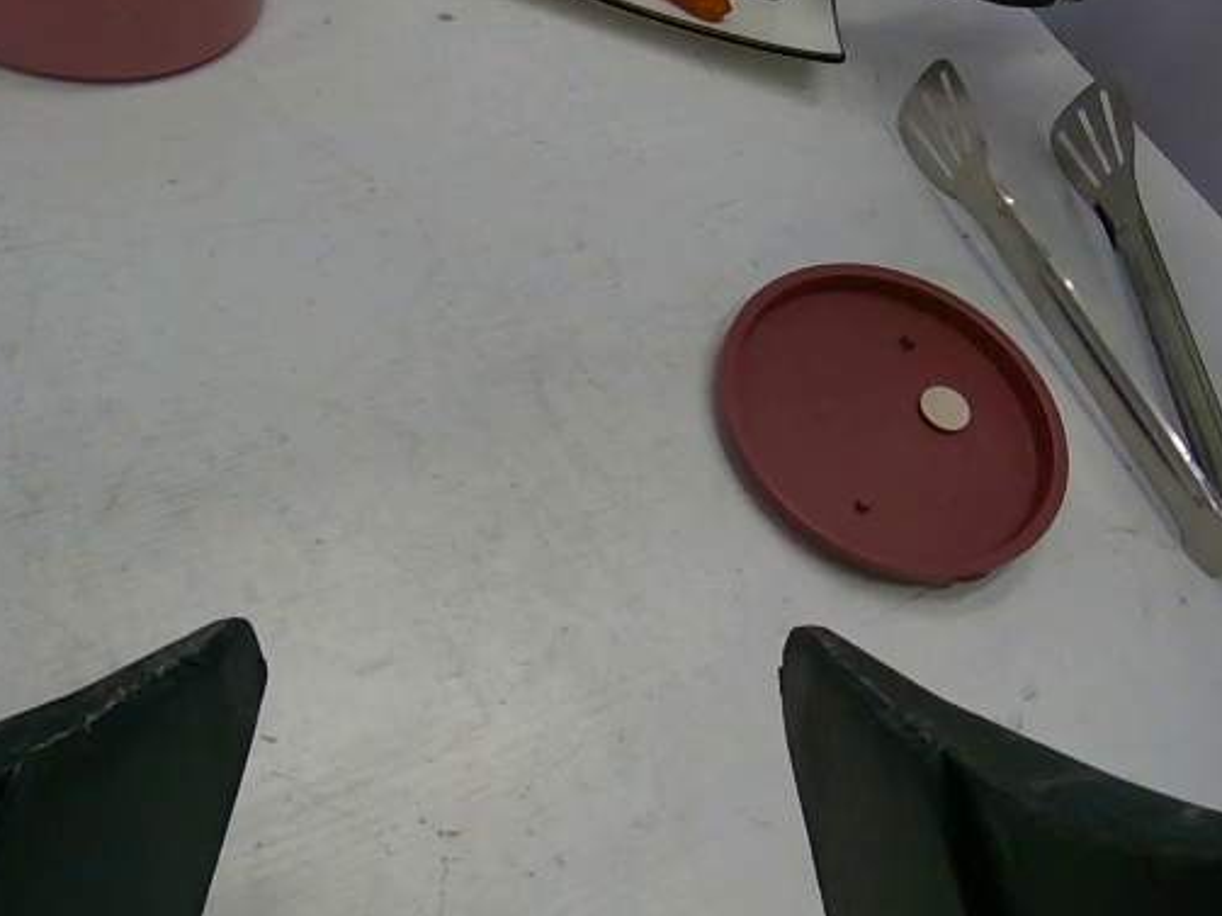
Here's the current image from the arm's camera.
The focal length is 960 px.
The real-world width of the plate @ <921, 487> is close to 0.142 m.
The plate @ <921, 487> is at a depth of 0.369 m.
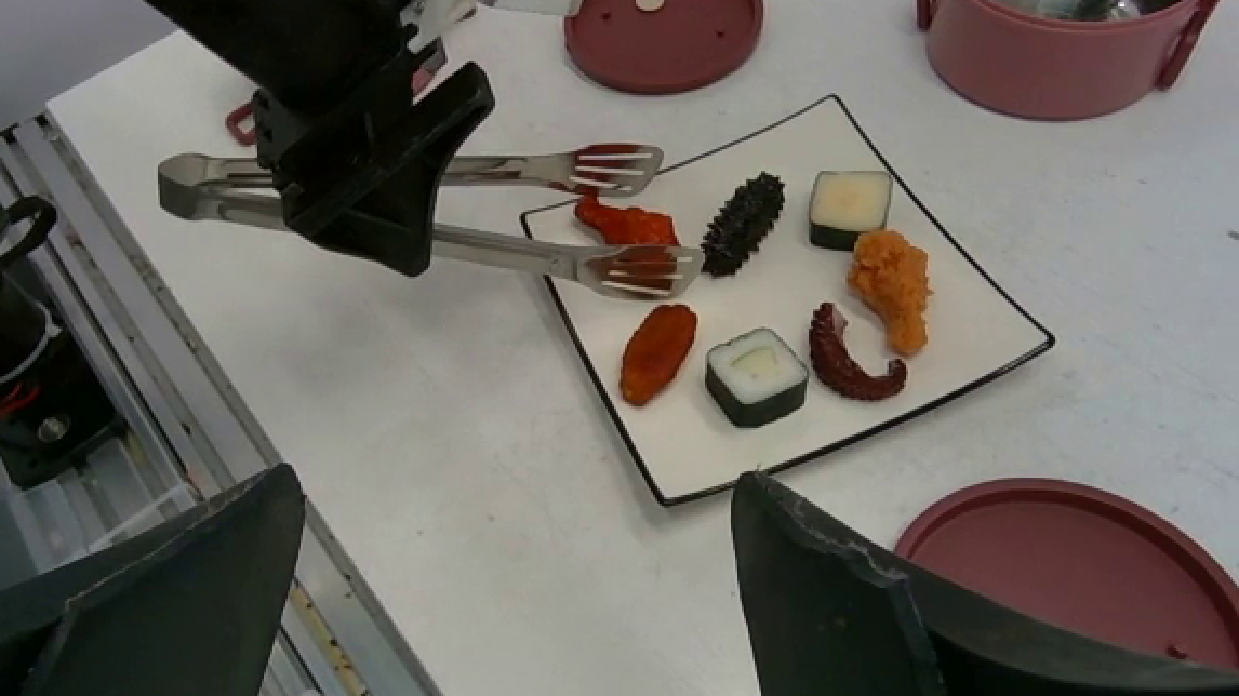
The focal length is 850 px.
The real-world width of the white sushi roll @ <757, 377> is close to 0.047 m.
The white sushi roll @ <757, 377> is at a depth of 0.419 m.
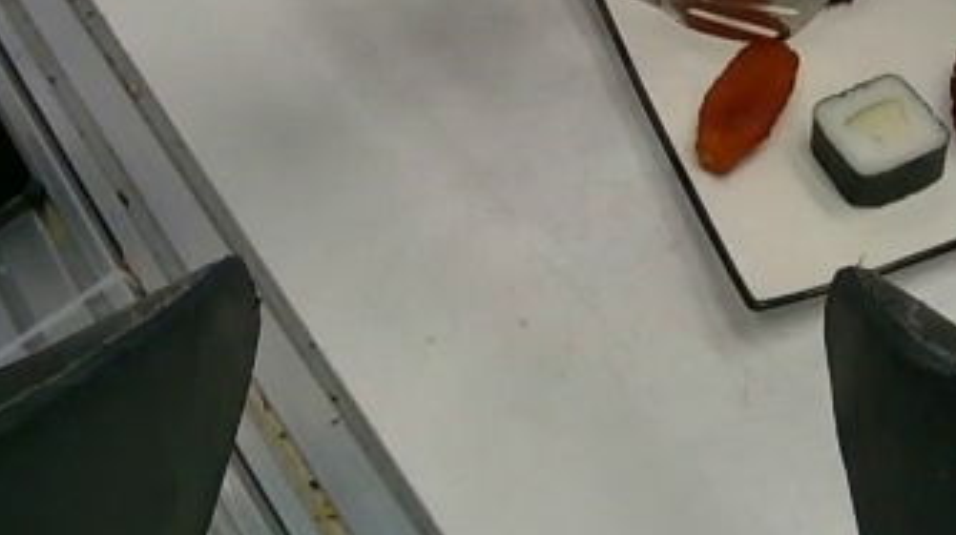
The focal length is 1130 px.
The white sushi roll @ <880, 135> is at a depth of 0.417 m.
